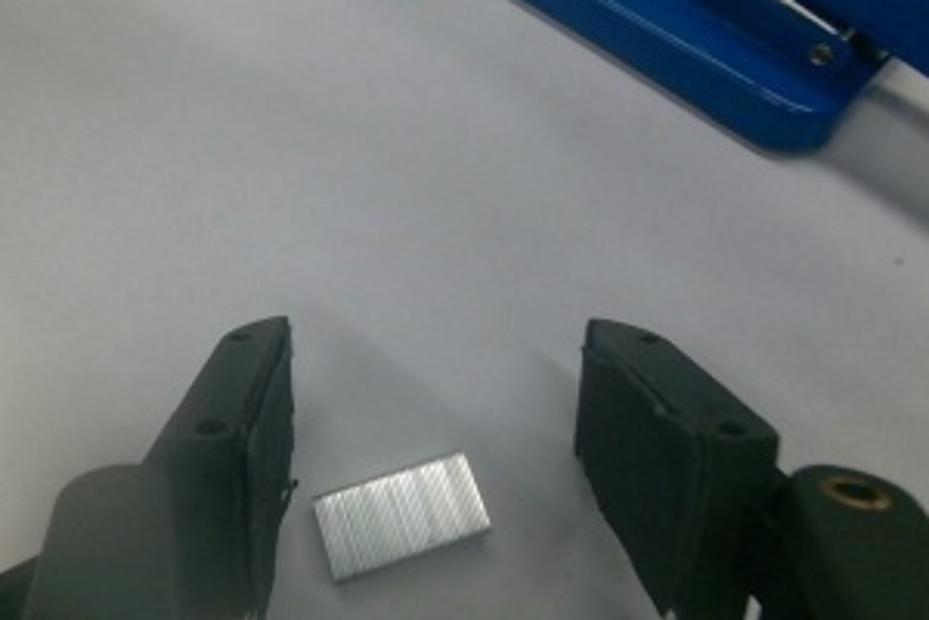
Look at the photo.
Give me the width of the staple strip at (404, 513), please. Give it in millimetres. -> 13 mm.
